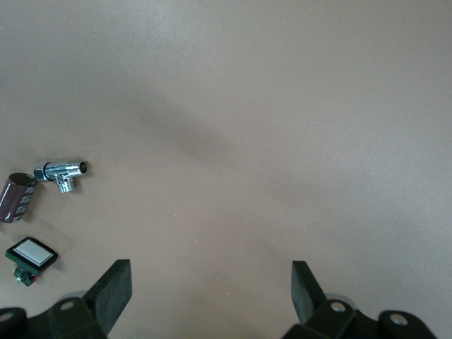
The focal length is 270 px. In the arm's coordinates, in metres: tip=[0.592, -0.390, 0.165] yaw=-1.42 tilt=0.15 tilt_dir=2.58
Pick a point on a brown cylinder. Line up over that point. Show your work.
Brown cylinder: pixel (18, 192)
Spot straight below the gripper: (233, 196)
Gap right in the picture ≈ -0.265 m
Gap up in the picture ≈ 0.008 m
Picture right, in the arm's axes = (cos(yaw), sin(yaw)) = (cos(-1.42), sin(-1.42)) = (0.150, -0.989)
Picture up, in the arm's axes = (-sin(yaw), cos(yaw)) = (0.989, 0.150)
Move = gap right × picture right + gap up × picture up = -0.265 × (0.150, -0.989) + 0.008 × (0.989, 0.150) = (-0.032, 0.263) m
Target = tip + move = (0.592, -0.390) + (-0.032, 0.263) = (0.560, -0.127) m
Length of the move = √((-0.032)² + 0.263²) = 0.265 m
Lined up before moving (within 0.02 m)? 0.265 ≥ 0.02, so no
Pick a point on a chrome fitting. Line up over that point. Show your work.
Chrome fitting: pixel (63, 172)
Spot straight below the gripper: (233, 196)
Gap right in the picture ≈ -0.203 m
Gap up in the picture ≈ 0.032 m
Picture right, in the arm's axes = (cos(yaw), sin(yaw)) = (cos(-1.42), sin(-1.42)) = (0.150, -0.989)
Picture up, in the arm's axes = (-sin(yaw), cos(yaw)) = (0.989, 0.150)
Move = gap right × picture right + gap up × picture up = -0.203 × (0.150, -0.989) + 0.032 × (0.989, 0.150) = (0.001, 0.206) m
Target = tip + move = (0.592, -0.390) + (0.001, 0.206) = (0.593, -0.184) m
Length of the move = √(0.001² + 0.206²) = 0.206 m
Lined up before moving (within 0.02 m)? 0.206 ≥ 0.02, so no
